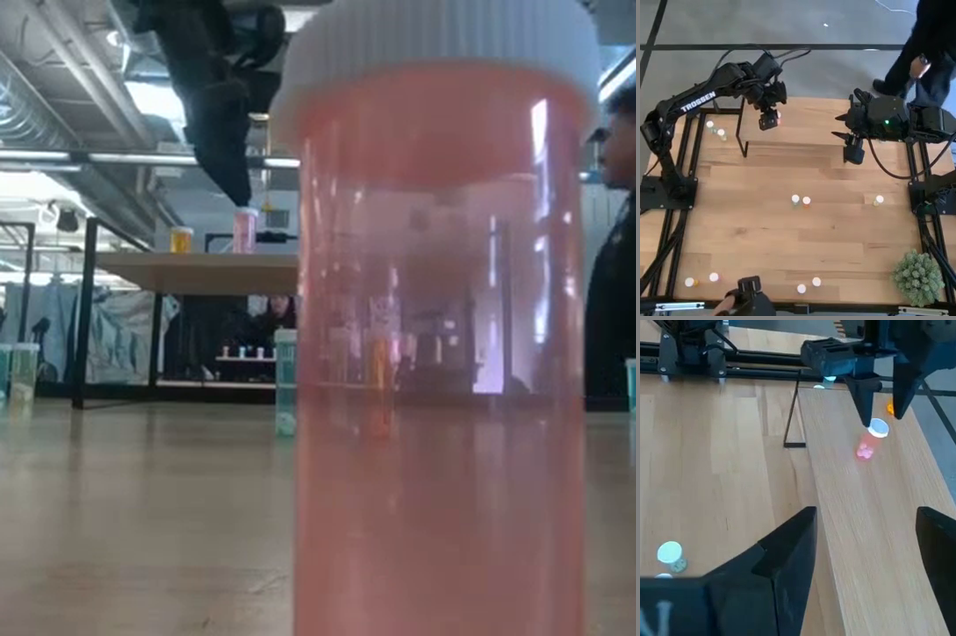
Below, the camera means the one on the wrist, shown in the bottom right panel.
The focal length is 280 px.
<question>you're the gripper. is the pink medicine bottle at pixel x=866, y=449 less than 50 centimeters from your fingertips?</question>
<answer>yes</answer>
